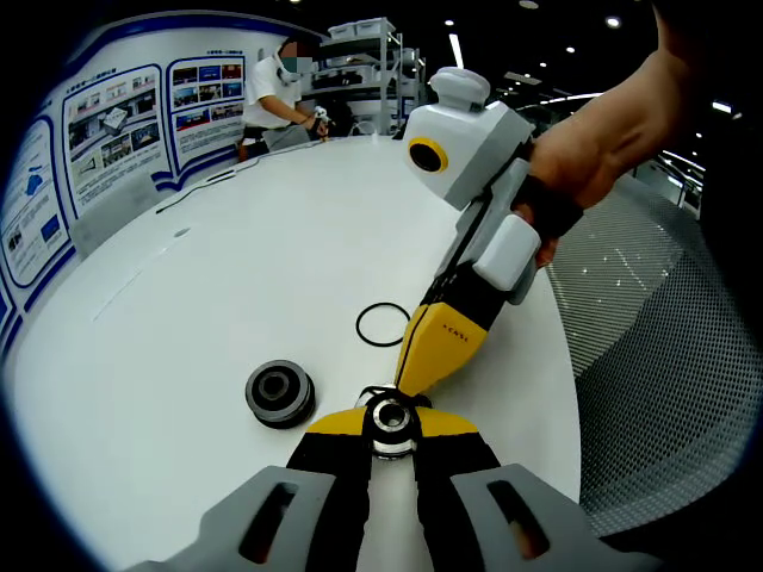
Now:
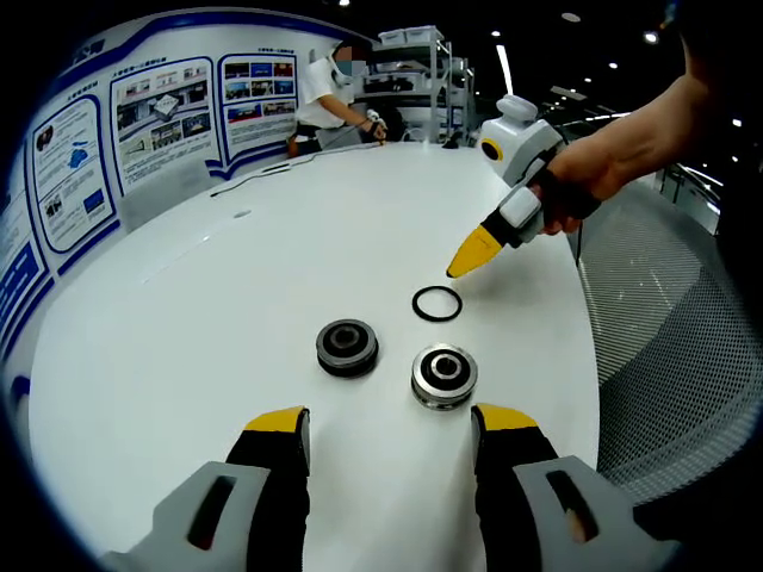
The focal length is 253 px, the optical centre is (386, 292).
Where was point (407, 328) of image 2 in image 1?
[349, 358]
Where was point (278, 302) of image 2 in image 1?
[211, 337]
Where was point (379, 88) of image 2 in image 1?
[328, 84]
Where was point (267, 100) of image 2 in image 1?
[215, 104]
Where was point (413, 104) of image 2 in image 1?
[363, 97]
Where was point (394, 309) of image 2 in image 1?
[335, 335]
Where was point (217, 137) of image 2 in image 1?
[166, 147]
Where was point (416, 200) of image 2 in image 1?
[361, 199]
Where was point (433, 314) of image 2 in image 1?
[378, 337]
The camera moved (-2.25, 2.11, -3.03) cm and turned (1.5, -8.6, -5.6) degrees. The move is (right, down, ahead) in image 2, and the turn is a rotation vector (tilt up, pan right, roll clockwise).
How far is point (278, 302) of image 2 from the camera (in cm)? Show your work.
In image 1: (211, 337)
Lens distortion: too large to triangulate
Estimated depth ≈ 22.9 cm
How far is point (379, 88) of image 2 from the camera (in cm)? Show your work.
In image 1: (328, 84)
Lens distortion: too large to triangulate
Estimated depth ≈ 195.6 cm
